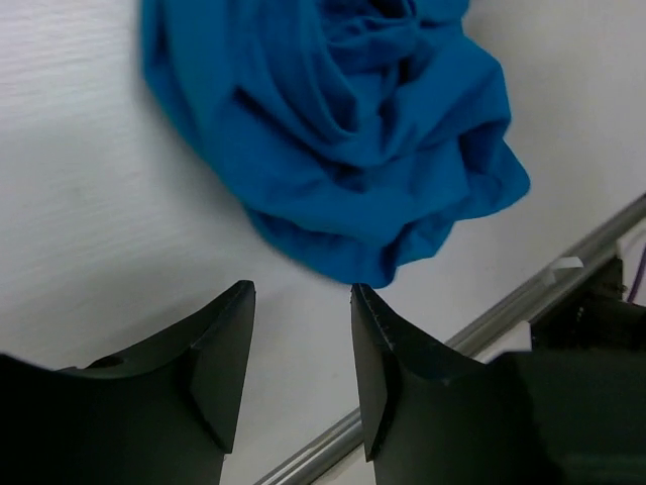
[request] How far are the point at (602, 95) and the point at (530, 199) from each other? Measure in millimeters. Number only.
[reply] 153
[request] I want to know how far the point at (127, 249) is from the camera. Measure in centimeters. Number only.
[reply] 18.9
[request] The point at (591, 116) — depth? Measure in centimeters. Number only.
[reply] 40.0
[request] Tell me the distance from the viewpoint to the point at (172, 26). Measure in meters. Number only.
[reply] 0.172
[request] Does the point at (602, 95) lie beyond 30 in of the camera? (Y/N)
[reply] N.
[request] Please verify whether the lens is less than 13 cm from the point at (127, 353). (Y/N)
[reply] Y.
